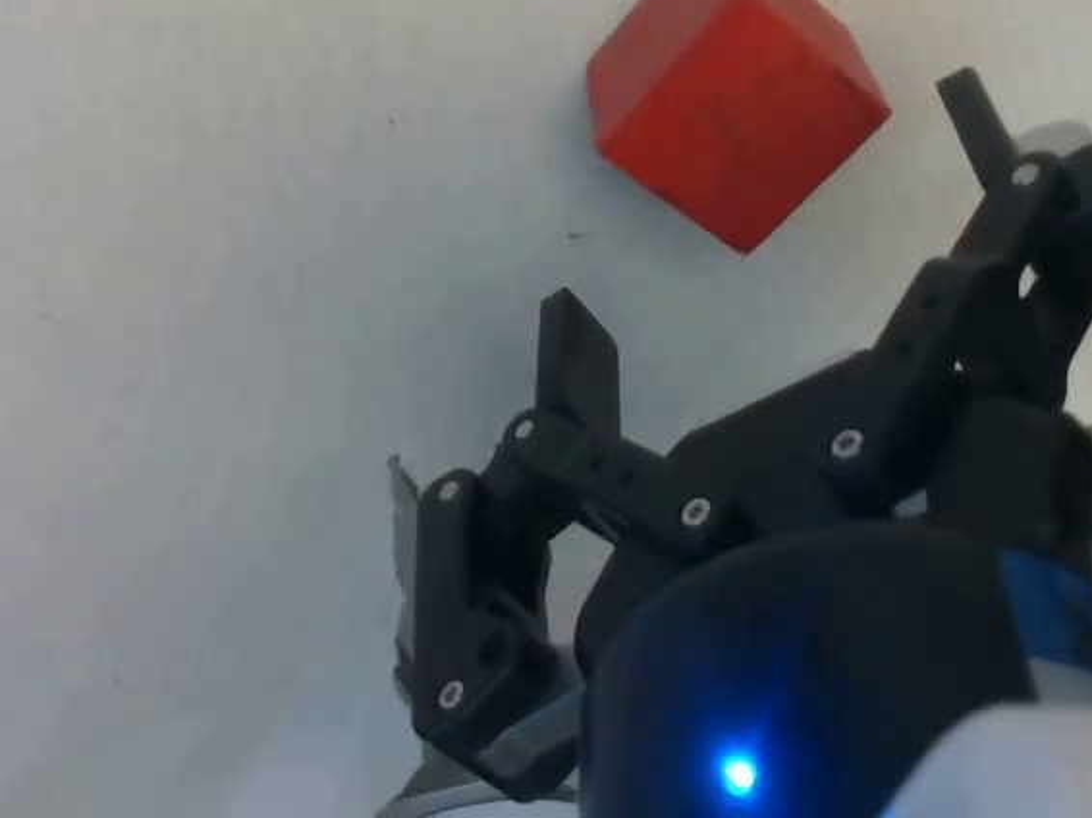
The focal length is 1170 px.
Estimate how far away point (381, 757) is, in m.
0.483
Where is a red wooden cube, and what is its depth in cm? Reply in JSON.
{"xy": [737, 80], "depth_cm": 25.8}
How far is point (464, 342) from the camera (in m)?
0.359
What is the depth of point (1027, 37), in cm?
31.2
